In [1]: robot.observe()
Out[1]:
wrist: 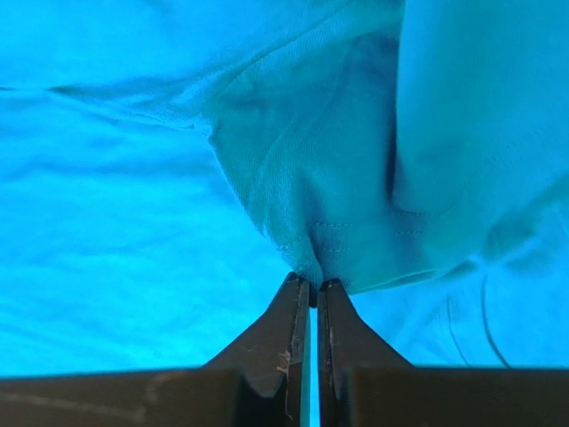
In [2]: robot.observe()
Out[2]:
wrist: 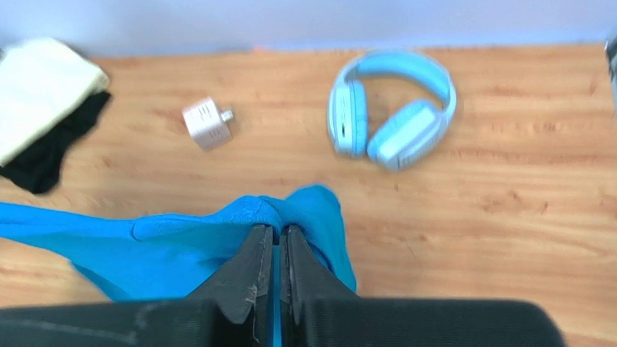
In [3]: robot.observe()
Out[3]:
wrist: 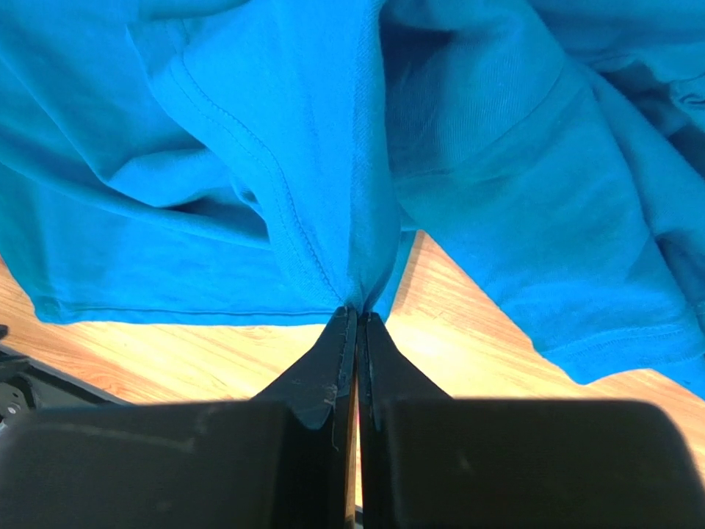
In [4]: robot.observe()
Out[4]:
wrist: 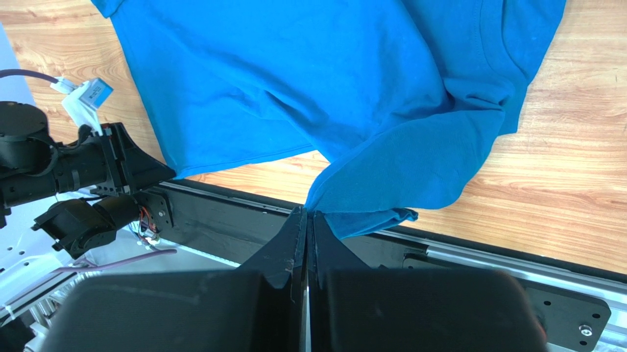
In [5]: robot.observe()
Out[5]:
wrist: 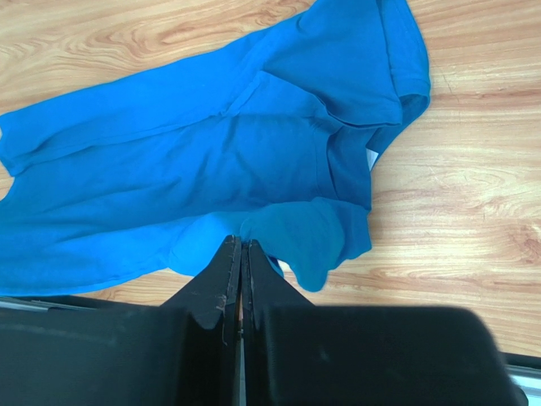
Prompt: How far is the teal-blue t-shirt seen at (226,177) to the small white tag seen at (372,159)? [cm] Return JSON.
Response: {"estimate_cm": 16.8}

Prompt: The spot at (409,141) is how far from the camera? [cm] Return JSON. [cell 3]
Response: {"estimate_cm": 17.2}

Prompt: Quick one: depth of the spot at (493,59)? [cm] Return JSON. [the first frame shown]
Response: {"estimate_cm": 15.2}

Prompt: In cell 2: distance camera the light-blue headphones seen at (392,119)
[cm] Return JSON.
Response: {"estimate_cm": 57.1}

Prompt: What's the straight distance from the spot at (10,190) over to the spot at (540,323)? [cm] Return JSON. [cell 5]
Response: {"estimate_cm": 69.7}

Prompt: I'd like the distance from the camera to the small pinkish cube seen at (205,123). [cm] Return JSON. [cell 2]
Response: {"estimate_cm": 65.1}

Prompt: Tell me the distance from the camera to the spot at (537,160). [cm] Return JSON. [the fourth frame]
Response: {"estimate_cm": 29.1}

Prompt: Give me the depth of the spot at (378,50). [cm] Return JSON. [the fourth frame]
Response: {"estimate_cm": 31.2}

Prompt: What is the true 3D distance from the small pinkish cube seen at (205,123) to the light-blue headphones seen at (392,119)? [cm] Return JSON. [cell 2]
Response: {"estimate_cm": 29.2}

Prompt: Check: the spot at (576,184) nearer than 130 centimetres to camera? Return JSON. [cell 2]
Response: {"estimate": true}

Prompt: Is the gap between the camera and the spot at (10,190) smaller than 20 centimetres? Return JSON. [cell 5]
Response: {"estimate": false}

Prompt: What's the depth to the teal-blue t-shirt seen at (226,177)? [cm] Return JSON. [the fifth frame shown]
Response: {"estimate_cm": 43.9}

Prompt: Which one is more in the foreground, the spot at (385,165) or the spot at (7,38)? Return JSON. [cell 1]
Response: {"estimate": "spot at (385,165)"}

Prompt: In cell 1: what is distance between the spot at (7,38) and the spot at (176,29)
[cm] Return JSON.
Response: {"estimate_cm": 7.5}

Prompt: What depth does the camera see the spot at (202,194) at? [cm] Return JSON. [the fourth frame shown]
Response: {"estimate_cm": 52.7}

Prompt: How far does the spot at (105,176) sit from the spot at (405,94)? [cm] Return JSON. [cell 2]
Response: {"estimate_cm": 54.1}

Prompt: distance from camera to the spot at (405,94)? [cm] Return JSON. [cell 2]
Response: {"estimate_cm": 68.0}

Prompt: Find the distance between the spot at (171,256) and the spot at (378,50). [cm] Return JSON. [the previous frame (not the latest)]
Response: {"estimate_cm": 55.2}

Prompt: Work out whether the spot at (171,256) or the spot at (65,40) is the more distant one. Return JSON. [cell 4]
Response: {"estimate": "spot at (171,256)"}

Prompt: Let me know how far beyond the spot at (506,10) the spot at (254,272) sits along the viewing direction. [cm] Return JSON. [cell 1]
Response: {"estimate_cm": 9.7}

